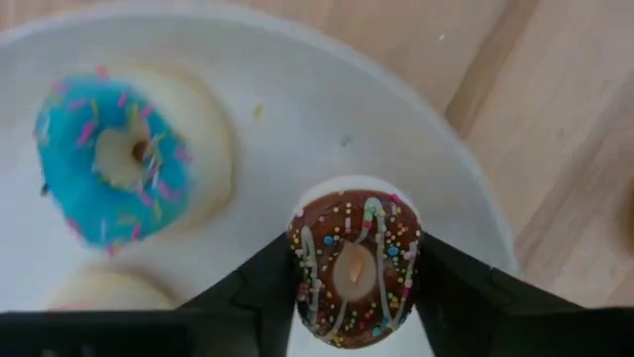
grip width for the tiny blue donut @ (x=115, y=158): 37 mm
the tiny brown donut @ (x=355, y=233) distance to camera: 83 mm
